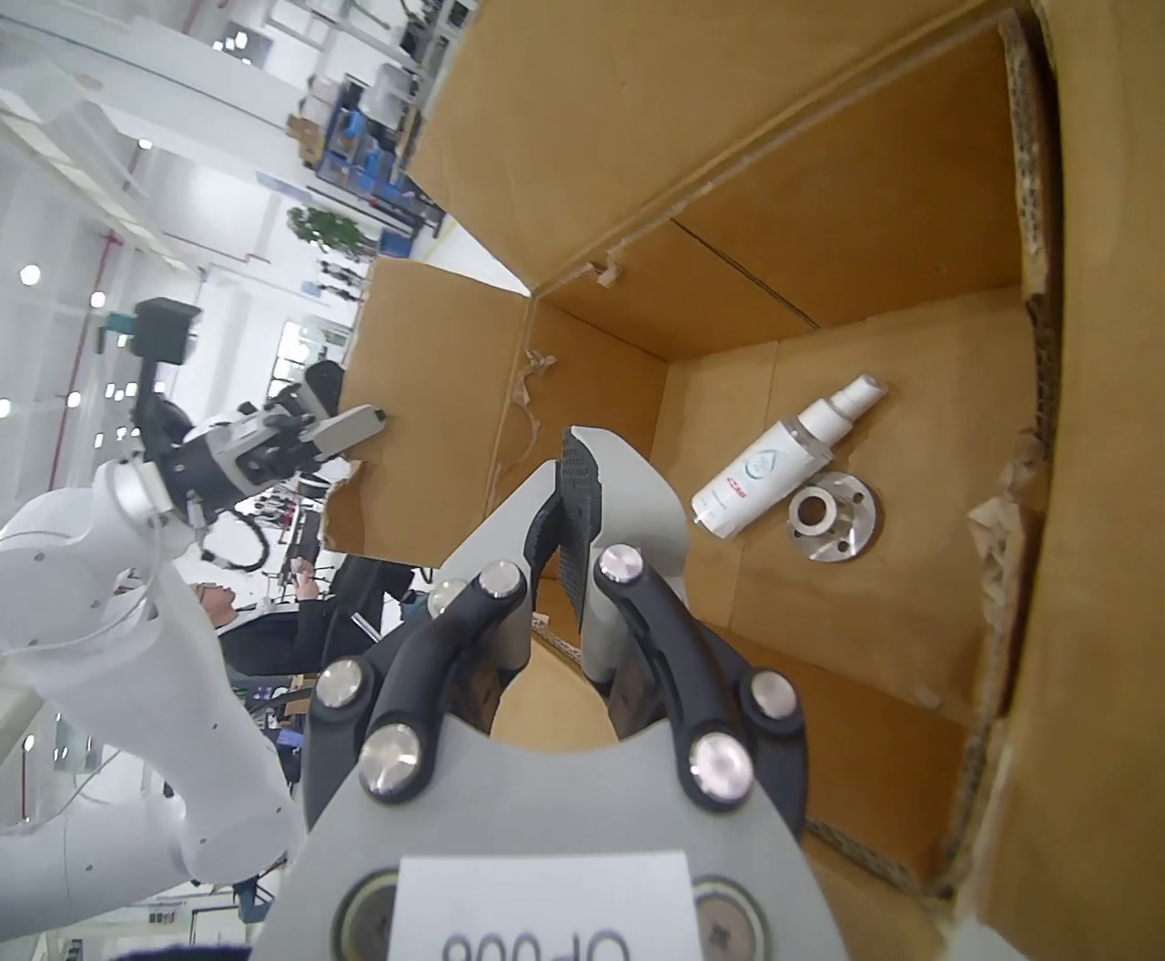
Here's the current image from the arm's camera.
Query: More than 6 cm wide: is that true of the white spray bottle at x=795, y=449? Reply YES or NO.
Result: NO
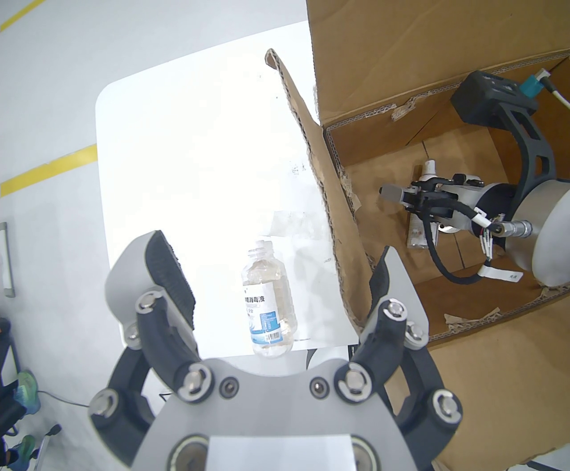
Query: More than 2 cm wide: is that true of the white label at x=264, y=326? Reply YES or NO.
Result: YES
